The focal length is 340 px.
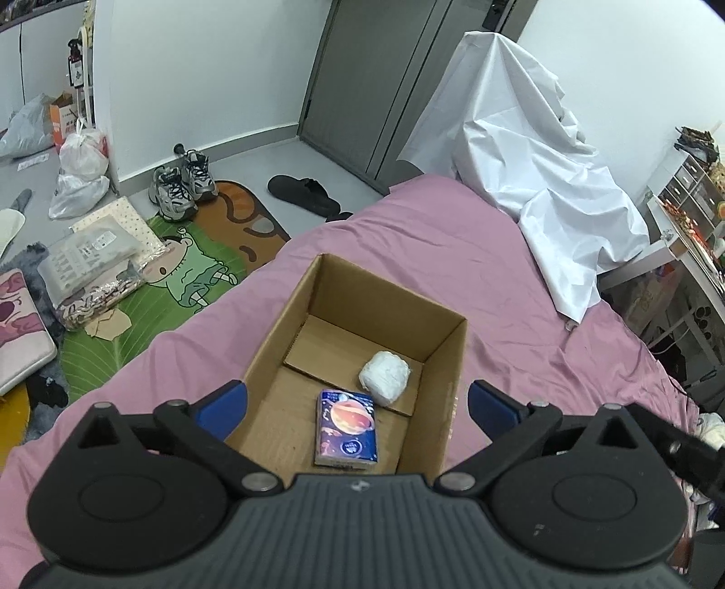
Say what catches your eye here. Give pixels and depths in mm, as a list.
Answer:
- pink bed (453, 263): 490 mm
- cardboard box (446, 358): 304 mm

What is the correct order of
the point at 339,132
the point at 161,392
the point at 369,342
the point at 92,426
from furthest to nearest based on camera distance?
the point at 339,132
the point at 369,342
the point at 161,392
the point at 92,426

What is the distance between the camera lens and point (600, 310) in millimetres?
538

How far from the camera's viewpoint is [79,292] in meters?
0.66

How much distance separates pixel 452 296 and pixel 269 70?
4.031 ft

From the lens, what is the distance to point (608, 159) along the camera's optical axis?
75.9cm

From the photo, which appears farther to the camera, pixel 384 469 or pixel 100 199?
pixel 100 199

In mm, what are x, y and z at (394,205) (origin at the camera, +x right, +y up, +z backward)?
(58, 160, -538)

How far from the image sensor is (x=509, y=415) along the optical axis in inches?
3.92

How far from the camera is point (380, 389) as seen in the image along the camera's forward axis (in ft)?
0.99

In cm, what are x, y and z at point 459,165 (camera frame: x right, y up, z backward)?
(21.7, 29.9, -67.1)

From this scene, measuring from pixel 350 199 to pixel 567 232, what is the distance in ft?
2.82

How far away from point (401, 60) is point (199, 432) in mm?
1348

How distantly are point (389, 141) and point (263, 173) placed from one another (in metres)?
0.52

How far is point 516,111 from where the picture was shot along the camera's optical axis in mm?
650

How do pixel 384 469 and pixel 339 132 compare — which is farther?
pixel 339 132

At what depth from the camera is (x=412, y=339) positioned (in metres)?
0.34

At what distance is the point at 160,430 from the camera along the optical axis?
0.08 meters
